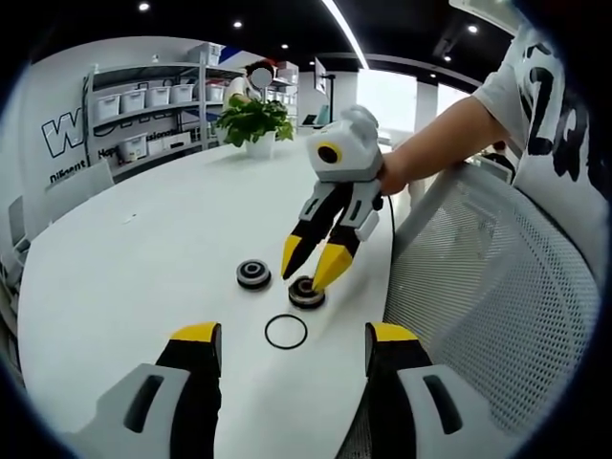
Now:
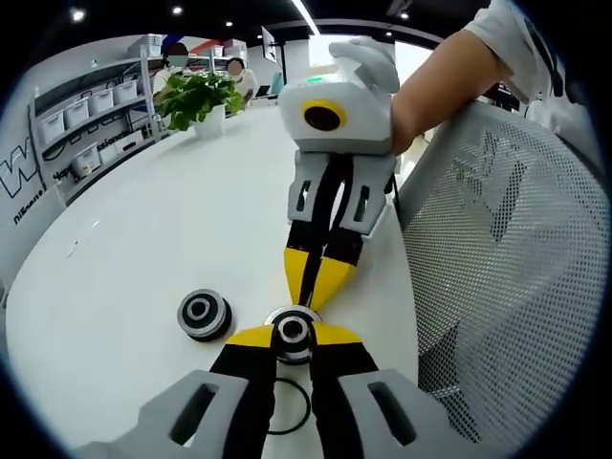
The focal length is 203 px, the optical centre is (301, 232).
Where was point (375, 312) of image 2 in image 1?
[358, 293]
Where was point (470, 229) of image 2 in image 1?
[438, 254]
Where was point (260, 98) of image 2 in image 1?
[306, 127]
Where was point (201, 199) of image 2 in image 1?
[254, 208]
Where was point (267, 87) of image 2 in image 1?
[313, 117]
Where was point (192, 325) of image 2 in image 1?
[246, 276]
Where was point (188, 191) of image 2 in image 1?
[243, 200]
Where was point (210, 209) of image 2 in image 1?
[261, 216]
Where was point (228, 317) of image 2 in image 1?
[269, 276]
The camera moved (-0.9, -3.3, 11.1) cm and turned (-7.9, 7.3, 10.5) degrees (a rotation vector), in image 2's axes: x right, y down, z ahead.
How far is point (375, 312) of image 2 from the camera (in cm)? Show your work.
Same point in image 1: (358, 293)
Lens distortion: too large to triangulate
Estimated depth ≈ 14.7 cm
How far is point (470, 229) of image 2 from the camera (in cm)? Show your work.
Same point in image 1: (438, 254)
Lens distortion: too large to triangulate
Estimated depth ≈ 15.2 cm
